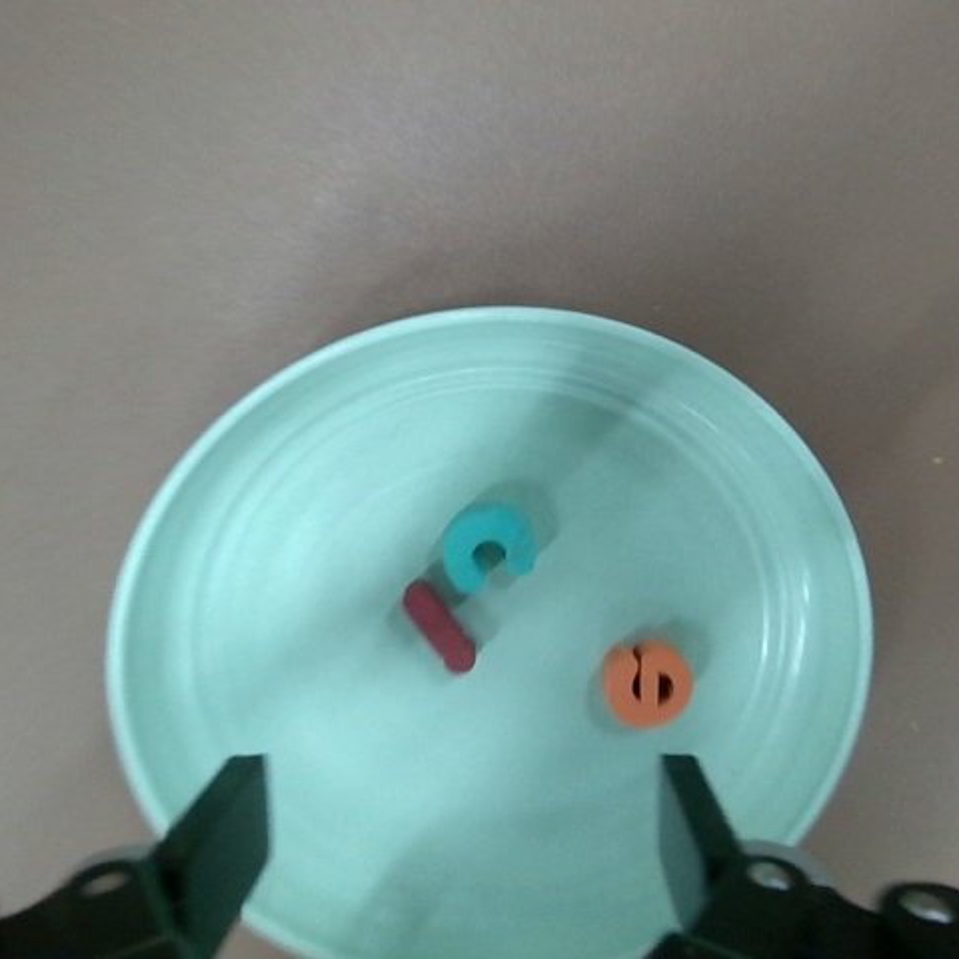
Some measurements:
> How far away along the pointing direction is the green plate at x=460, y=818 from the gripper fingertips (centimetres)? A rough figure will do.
6 centimetres.
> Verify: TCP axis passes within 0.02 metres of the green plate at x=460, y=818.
No.
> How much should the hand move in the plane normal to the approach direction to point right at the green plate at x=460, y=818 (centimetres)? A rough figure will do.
Left: 1 centimetre, down: 4 centimetres.
